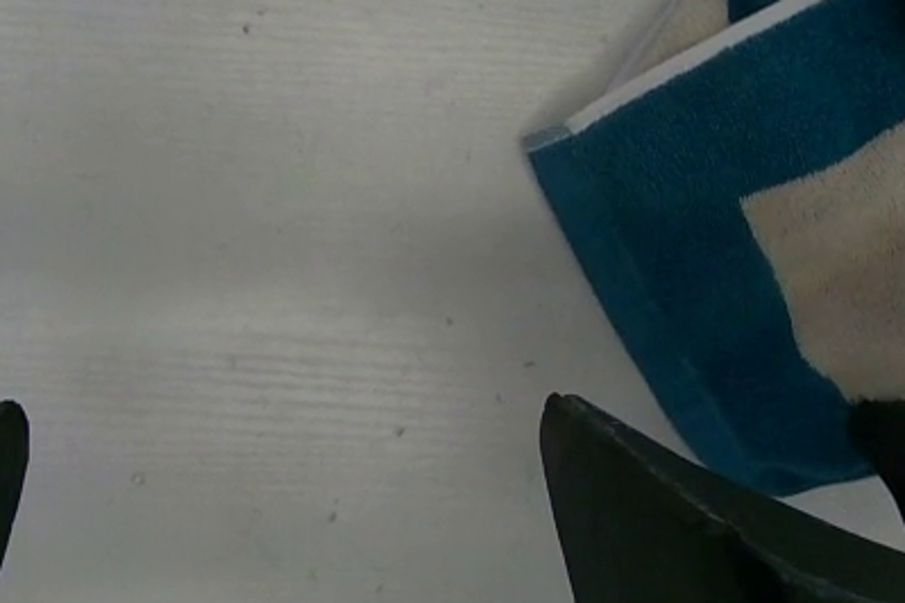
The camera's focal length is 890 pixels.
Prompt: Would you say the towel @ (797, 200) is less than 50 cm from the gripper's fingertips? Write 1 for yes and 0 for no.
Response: 1

